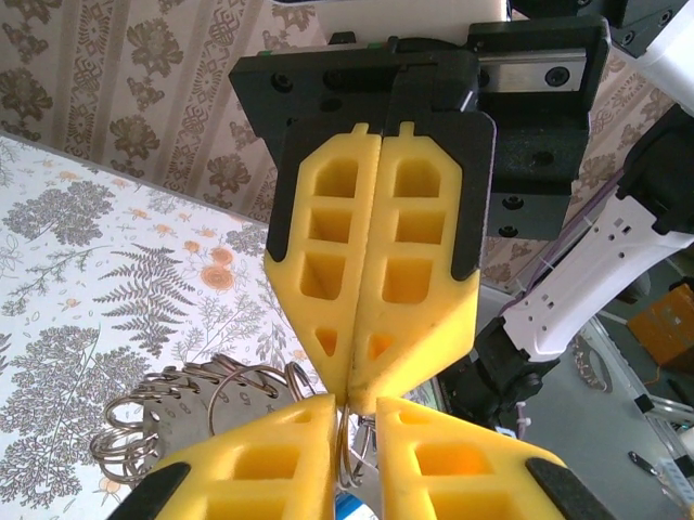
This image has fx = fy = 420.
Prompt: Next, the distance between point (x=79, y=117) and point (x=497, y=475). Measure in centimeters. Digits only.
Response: 70.5

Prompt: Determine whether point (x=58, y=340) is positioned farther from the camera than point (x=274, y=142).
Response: yes

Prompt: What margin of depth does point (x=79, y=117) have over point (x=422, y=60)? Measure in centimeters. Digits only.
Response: 47.7

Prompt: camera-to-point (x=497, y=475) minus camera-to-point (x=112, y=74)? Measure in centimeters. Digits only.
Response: -49.5

